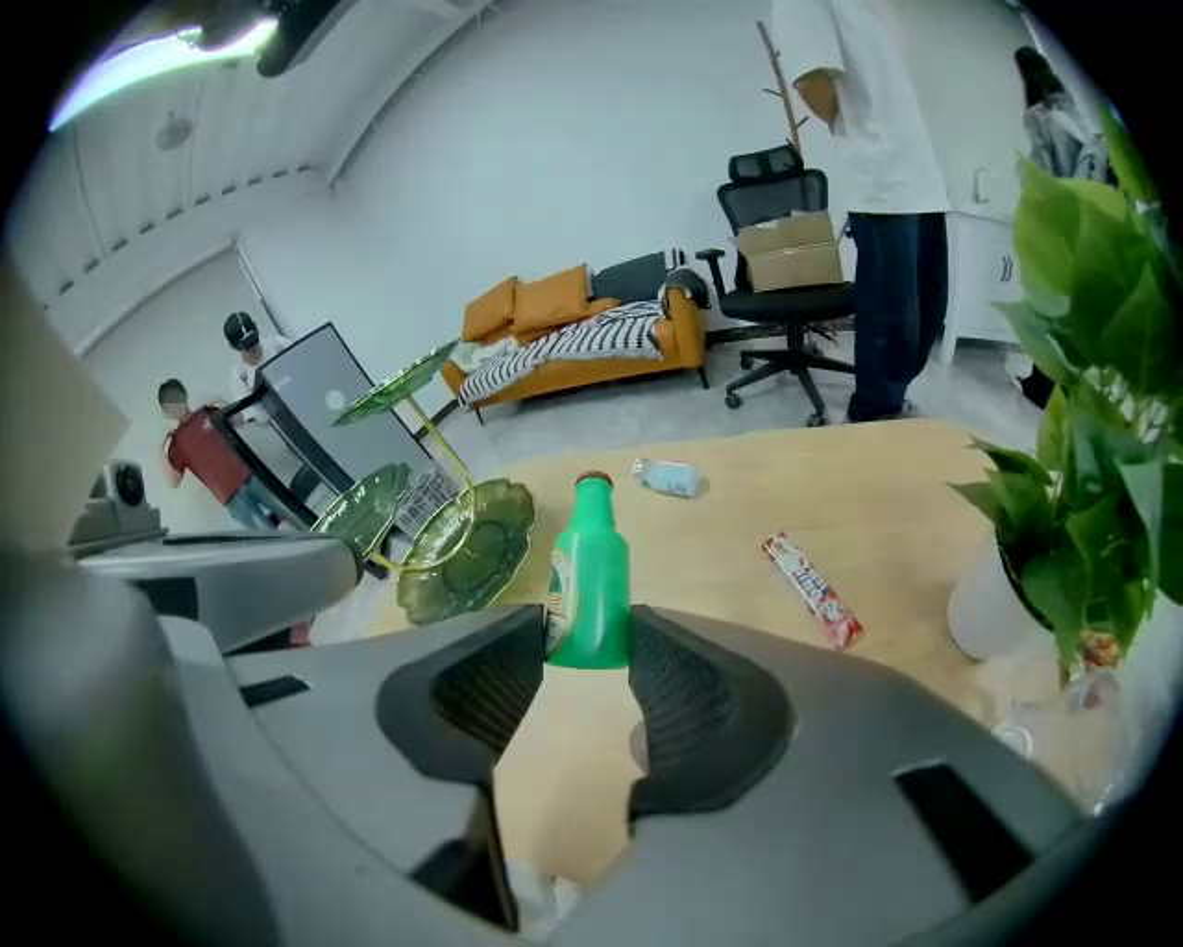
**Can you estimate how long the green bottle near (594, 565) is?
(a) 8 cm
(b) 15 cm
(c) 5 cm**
a

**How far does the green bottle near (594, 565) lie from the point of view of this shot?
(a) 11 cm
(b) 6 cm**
a

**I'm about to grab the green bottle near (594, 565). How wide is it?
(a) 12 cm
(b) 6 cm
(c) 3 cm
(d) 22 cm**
c

